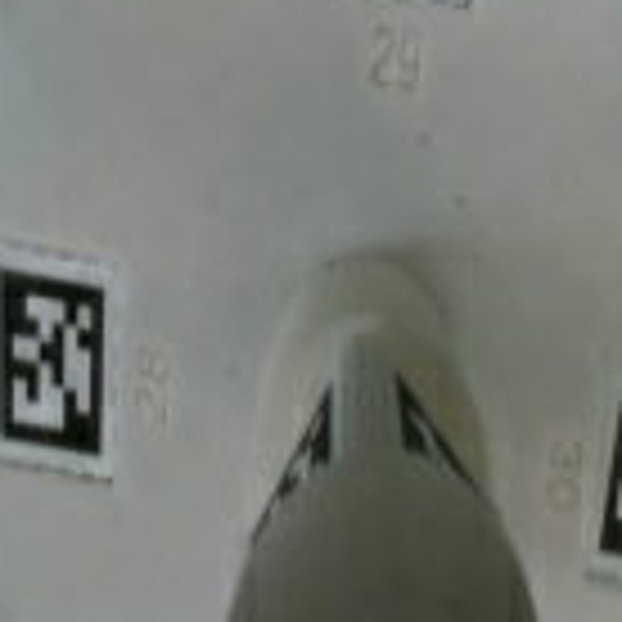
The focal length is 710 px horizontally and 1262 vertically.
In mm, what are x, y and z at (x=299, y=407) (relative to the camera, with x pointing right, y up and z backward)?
(-2, -11, -140)

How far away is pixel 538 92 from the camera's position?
136mm

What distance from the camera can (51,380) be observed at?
0.482 feet

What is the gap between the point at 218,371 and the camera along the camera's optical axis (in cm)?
14.6

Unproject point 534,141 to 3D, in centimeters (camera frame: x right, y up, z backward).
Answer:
(4.3, 1.8, -13.8)

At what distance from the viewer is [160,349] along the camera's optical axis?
0.145 metres

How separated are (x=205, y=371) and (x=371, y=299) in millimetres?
35

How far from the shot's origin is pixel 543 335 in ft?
0.469

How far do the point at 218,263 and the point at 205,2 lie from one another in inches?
1.11

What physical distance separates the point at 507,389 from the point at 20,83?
10.1 centimetres

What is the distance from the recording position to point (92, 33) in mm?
137

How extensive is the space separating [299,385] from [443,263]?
3.2 centimetres

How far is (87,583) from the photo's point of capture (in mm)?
153

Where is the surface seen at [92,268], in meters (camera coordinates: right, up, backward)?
(-0.043, 0.005, -0.143)

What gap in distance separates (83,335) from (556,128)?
96mm

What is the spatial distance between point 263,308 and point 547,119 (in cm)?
5.9

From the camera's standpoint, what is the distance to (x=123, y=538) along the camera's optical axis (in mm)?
152

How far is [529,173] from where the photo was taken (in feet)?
0.454
